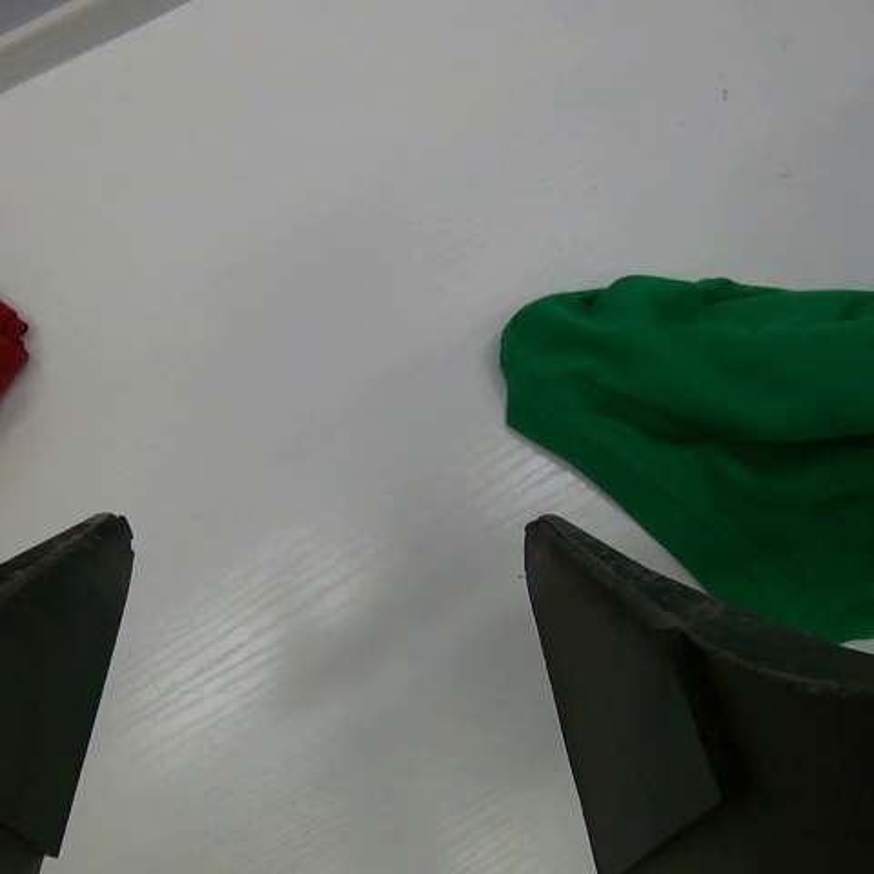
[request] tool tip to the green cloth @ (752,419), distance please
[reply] The green cloth @ (752,419) is located 8.0 in from the end effector's fingertips.
